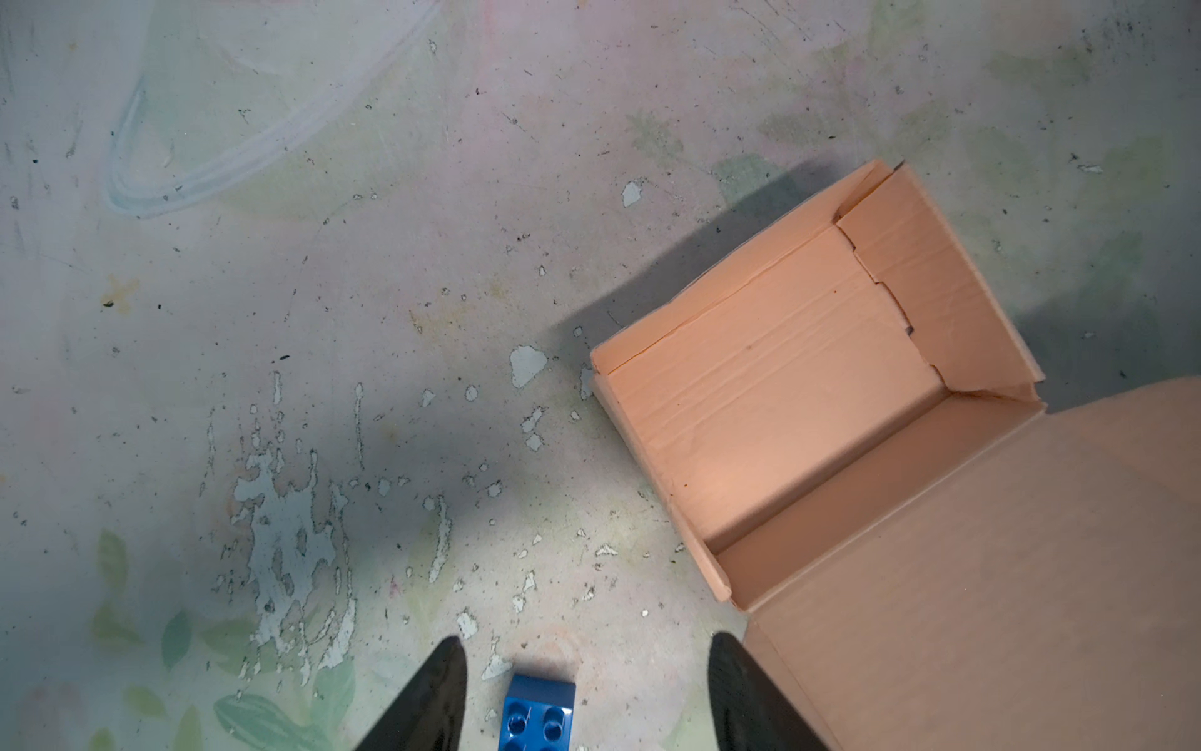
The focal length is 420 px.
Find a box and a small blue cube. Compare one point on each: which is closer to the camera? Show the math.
Box: pixel (952, 546), depth ≈ 15.6 cm
Small blue cube: pixel (540, 702), depth ≈ 19.2 cm
Compare the depths: 15.6 < 19.2
Answer: box
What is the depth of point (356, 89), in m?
0.238
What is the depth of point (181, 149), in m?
0.242
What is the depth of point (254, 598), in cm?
22.2
